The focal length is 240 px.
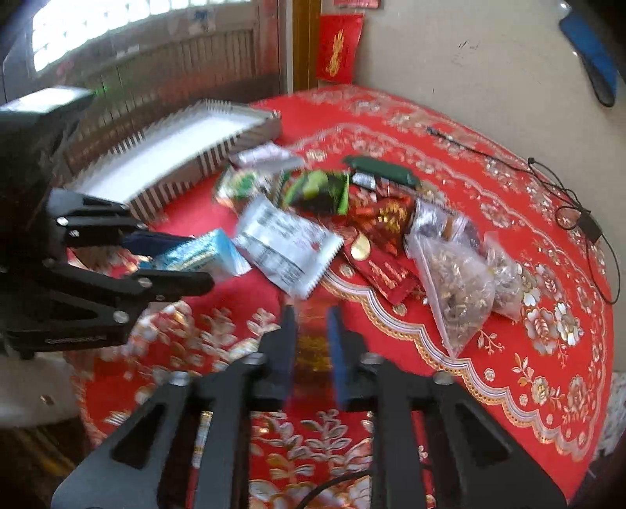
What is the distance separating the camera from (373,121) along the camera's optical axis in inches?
15.17

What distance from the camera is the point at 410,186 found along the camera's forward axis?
0.804 feet

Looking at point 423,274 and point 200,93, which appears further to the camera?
point 200,93

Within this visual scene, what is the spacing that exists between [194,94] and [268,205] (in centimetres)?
56.4

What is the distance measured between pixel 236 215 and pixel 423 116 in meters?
0.489

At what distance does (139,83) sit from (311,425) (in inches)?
27.48

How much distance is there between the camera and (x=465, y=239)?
165 mm

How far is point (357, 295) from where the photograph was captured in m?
0.177

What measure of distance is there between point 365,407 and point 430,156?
1.194ft

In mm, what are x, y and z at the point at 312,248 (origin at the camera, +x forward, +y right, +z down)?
(179, 2, -6)

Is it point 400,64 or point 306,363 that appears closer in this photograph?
point 306,363

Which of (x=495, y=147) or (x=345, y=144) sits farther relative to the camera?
(x=495, y=147)

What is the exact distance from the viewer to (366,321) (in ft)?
0.540

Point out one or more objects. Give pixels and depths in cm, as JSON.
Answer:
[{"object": "table", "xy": [297, 121], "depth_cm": 37.3}, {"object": "blue packet", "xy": [204, 255], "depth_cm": 13.9}]

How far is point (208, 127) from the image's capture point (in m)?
0.364

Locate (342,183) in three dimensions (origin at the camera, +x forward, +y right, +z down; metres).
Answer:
(0.217, 0.030, -0.068)

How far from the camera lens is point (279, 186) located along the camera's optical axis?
230 mm

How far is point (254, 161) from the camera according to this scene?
9.79 inches
